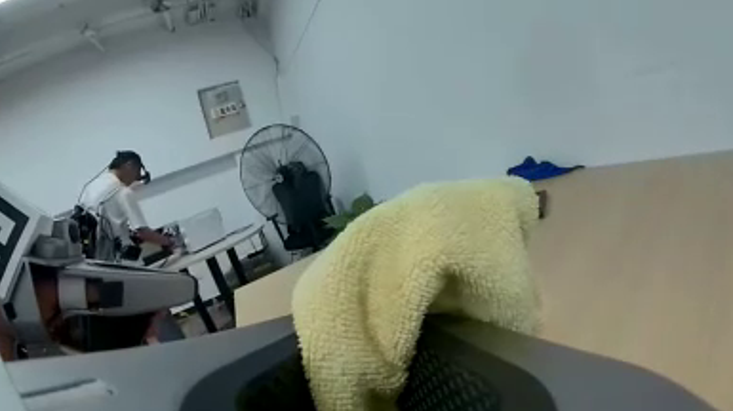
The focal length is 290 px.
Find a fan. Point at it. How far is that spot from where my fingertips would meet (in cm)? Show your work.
Where the fingertips would meet: at (364, 305), depth ≈ 10.7 cm
Fan: at (284, 166), depth ≈ 224.3 cm
Forward = object depth − fingertip depth = 224.3 − 10.7 = 213.6 cm
Right of the fingertips ≈ -77.7 cm
Down from the fingertips ≈ -8.7 cm
Total distance = √(forward² + right² + down²) = √(213.6² + (-77.7)² + (-8.7)²) = 227.5 cm
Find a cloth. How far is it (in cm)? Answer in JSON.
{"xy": [444, 248], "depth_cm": 7.6}
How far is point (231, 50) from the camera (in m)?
2.831
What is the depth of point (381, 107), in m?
1.608
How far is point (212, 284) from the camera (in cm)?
238.0
